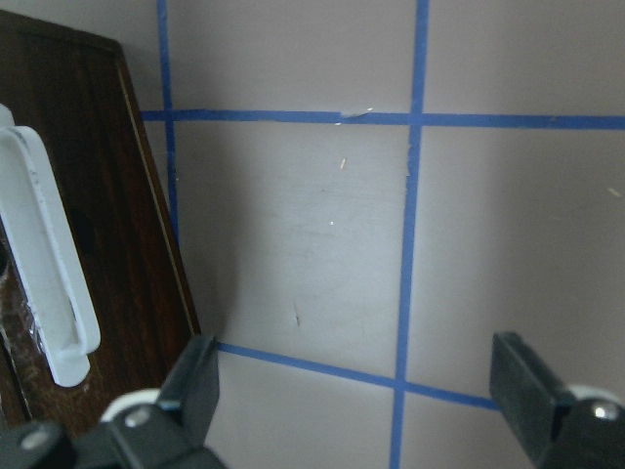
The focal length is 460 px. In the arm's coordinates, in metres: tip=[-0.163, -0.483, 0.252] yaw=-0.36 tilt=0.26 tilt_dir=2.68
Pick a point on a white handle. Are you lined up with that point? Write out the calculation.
White handle: at (31, 205)
Spot straight below the gripper: (413, 229)
Offset right in the image ≈ -0.239 m
Offset up in the image ≈ 0.033 m
Image right, in the arm's axes = (cos(yaw), sin(yaw)) = (cos(-0.36), sin(-0.36)) = (0.936, -0.352)
Image up, in the arm's axes = (-sin(yaw), cos(yaw)) = (0.352, 0.936)
Move = offset right × image right + offset up × image up = -0.239 × (0.936, -0.352) + 0.033 × (0.352, 0.936) = (-0.212, 0.115) m
Goal = tip + move = (-0.163, -0.483) + (-0.212, 0.115) = (-0.375, -0.368) m
Distance to move = √((-0.212)² + 0.115²) = 0.241 m
Lined up (within 0.02 m)? 0.241 ≥ 0.02, so no
